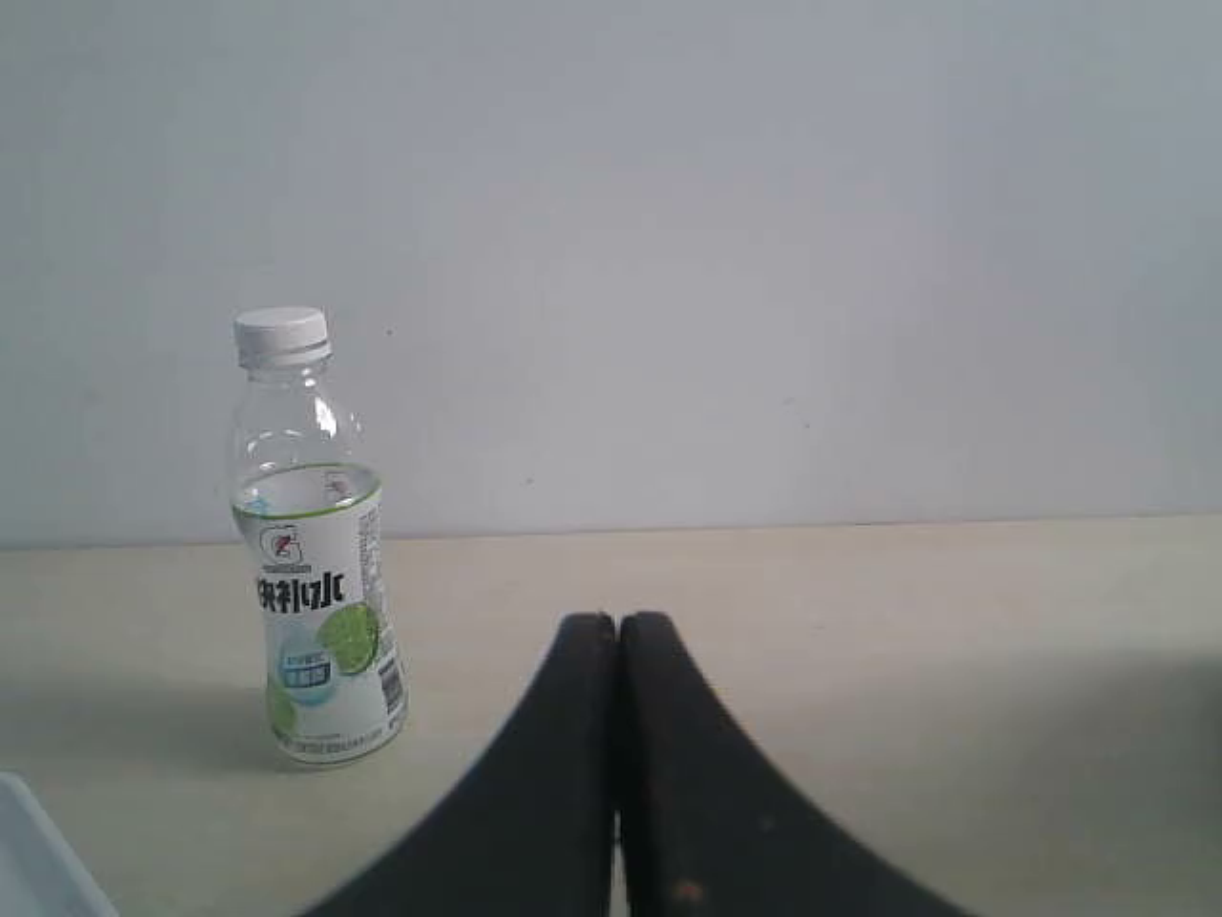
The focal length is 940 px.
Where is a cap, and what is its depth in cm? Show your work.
Pixel: (283, 339)
Endpoints: (236, 343), (327, 330)
Size in pixels = sqrt((327 - 236)**2 + (343 - 330)**2) = 92 px
True size ~ 3.9 cm
Distance from the camera = focal length * true size / size in pixels = 940 * 3.9 / 92 = 39.8 cm
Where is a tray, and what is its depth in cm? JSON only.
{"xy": [29, 849], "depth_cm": 43.8}
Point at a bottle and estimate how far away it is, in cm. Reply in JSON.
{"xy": [319, 575], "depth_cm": 42.9}
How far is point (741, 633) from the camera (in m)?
0.576
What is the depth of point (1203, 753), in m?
0.451
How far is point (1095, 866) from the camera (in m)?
0.391
